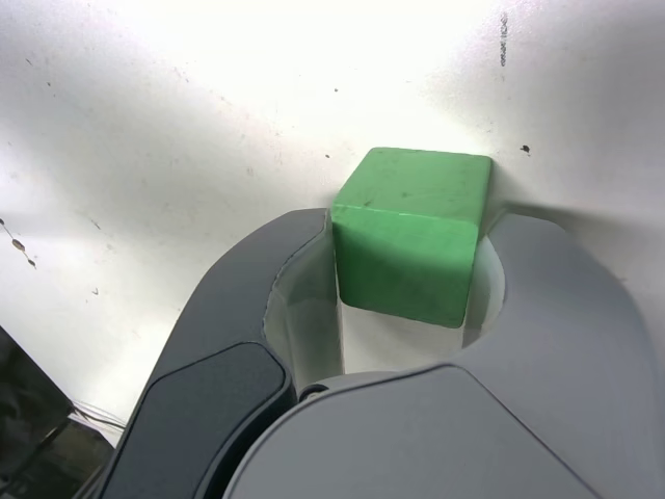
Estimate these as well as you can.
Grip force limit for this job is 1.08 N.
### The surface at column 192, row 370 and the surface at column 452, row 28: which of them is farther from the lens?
the surface at column 452, row 28

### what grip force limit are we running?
The grip force limit is 1.08 N.

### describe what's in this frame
A grey gripper has its two fingers on either side of a green block, over a white, speckled surface with a dark area at the lower left.

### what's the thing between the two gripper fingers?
A green block

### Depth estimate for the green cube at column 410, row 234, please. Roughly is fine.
roughly 10 cm

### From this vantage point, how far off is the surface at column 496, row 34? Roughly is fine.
roughly 11 cm

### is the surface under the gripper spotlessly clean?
No, it has dark specks and marks scattered on it.

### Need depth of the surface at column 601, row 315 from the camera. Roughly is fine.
roughly 7 cm

